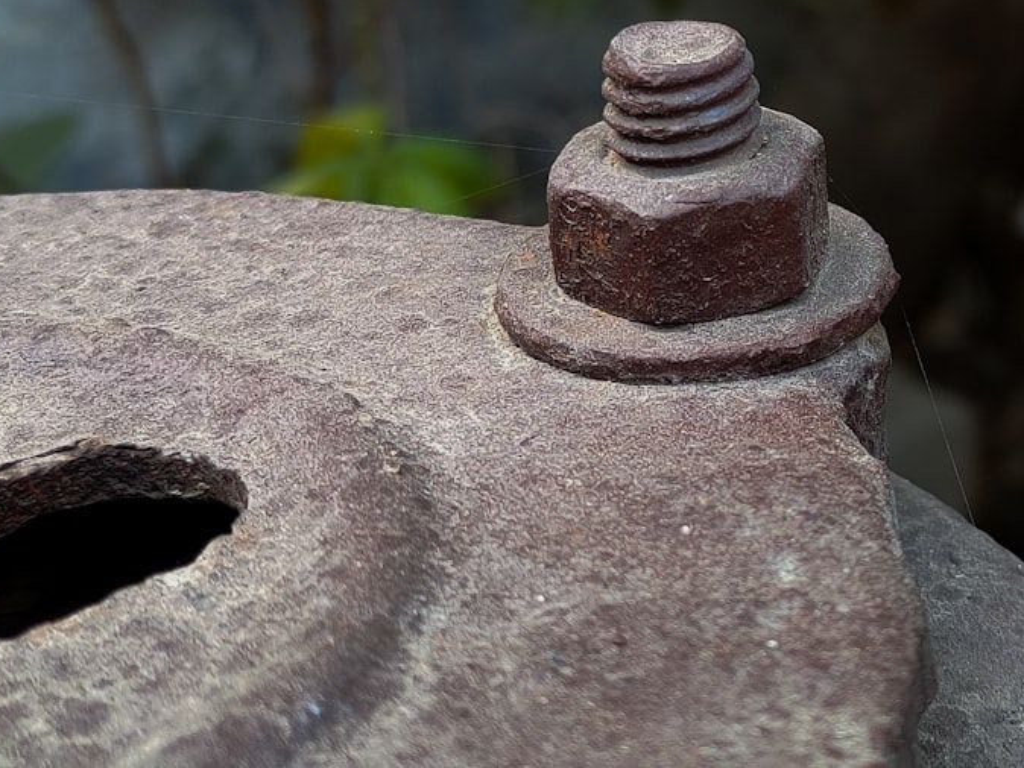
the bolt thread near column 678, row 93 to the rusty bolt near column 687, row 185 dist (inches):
0.4
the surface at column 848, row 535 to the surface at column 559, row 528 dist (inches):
1.1
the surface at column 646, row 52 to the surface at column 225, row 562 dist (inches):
2.6
